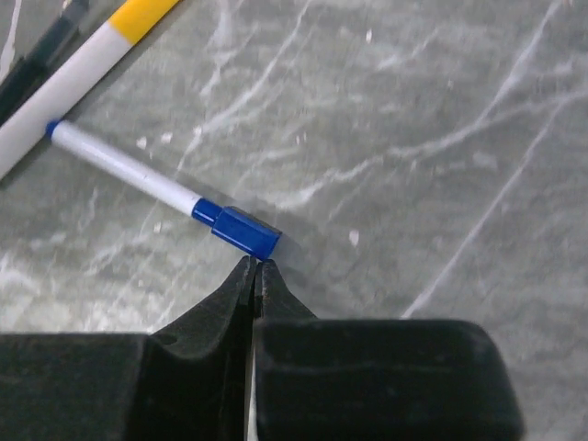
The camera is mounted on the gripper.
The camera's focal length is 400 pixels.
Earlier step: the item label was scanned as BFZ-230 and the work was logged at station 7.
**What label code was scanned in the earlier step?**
BFZ-230

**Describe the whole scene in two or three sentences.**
A slim white marker with a blue cap lies on a grey marbled surface, with its capped end next to the tip of a black gripper. In the top left corner are parts of a thicker white and yellow pen-like object and a dark one. The rest of the surface is empty.

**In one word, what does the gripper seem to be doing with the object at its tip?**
Grasping

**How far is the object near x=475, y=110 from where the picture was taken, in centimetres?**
14.4 cm

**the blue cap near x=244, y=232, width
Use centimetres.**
1.2 cm

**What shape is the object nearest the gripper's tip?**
A long, thin cylinder

